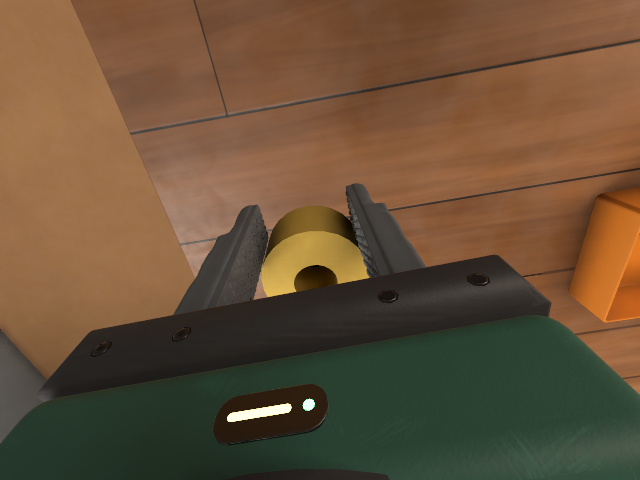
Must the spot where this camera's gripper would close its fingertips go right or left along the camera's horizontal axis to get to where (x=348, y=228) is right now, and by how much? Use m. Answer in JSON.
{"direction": "right", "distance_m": 0.025}

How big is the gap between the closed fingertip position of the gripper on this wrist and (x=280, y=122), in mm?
132

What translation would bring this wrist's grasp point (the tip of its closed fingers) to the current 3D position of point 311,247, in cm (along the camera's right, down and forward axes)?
(0.5, 2.1, -3.2)

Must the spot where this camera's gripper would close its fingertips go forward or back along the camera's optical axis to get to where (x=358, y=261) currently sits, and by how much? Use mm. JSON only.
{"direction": "back", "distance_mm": 25}

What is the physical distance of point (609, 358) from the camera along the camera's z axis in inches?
17.74

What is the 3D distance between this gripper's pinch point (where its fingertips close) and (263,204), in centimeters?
13.9

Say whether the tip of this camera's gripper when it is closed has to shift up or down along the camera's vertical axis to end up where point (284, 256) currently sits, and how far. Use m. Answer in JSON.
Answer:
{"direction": "down", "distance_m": 0.026}

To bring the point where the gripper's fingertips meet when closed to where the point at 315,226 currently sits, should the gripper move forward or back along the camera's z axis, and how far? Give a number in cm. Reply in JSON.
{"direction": "back", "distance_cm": 2.9}

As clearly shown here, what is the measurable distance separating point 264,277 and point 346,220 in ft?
0.20

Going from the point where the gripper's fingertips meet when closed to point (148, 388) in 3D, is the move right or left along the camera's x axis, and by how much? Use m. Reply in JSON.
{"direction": "left", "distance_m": 0.025}

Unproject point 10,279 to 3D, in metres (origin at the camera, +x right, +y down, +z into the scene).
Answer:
(-1.236, 0.158, 1.181)

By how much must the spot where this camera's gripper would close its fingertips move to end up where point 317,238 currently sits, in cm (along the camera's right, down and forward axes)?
(0.8, 1.6, -3.3)

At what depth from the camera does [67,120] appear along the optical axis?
91.9 cm

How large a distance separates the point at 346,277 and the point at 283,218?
5.4cm

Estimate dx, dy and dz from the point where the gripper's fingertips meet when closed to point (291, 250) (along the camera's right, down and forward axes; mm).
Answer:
(-6, 23, -31)

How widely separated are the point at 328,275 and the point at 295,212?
0.04m

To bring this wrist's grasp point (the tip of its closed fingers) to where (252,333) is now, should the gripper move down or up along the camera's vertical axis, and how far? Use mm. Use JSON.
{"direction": "down", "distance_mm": 38}

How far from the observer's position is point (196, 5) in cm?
23.2

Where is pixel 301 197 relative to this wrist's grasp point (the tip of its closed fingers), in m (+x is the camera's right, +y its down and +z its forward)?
(-0.010, -0.028, 0.126)

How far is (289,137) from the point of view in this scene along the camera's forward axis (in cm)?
28.2
